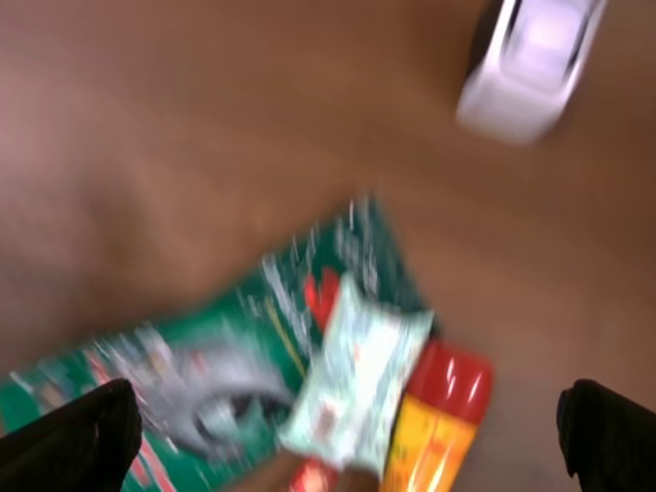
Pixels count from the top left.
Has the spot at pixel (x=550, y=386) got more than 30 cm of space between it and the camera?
yes

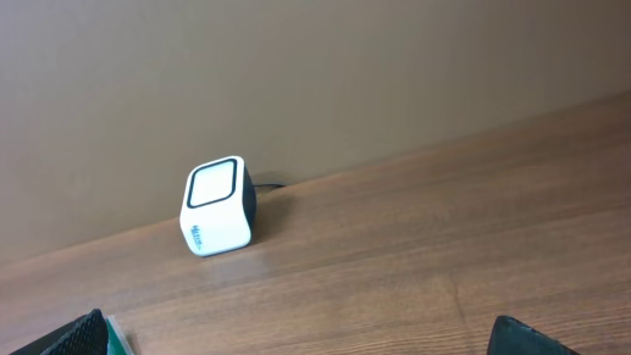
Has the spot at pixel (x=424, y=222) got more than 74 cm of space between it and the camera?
no

